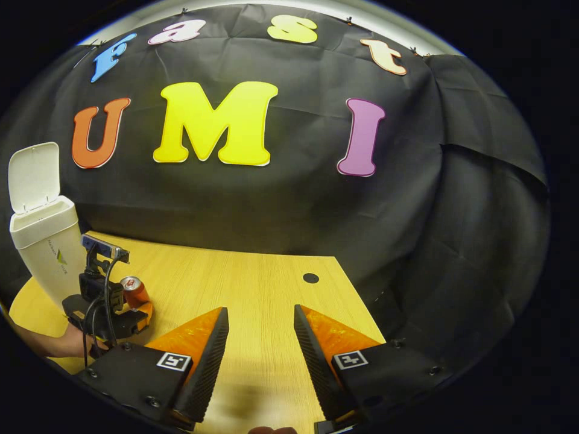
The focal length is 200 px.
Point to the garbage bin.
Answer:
[47,250]

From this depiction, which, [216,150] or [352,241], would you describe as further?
[352,241]

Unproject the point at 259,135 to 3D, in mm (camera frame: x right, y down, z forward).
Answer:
(-73, -244, 464)

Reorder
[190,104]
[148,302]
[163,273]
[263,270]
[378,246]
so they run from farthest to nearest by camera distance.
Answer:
[378,246]
[263,270]
[163,273]
[190,104]
[148,302]

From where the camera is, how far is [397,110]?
0.49 meters

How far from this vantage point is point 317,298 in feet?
1.72

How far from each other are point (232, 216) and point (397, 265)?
75.3 centimetres

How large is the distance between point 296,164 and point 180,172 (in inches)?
13.03

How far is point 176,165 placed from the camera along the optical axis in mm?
457

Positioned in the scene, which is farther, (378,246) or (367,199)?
(378,246)

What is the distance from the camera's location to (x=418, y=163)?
0.57m

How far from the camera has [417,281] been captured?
65.0 cm

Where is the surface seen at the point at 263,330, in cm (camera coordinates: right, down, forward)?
(-5.2, 30.4, 37.7)

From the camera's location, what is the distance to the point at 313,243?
676 mm

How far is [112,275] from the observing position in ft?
1.26

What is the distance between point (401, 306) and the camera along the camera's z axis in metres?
0.69

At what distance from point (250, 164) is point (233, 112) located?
17.5 cm

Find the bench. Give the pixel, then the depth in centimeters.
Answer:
(249, 289), 51.1 centimeters

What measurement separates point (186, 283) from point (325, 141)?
0.61 m
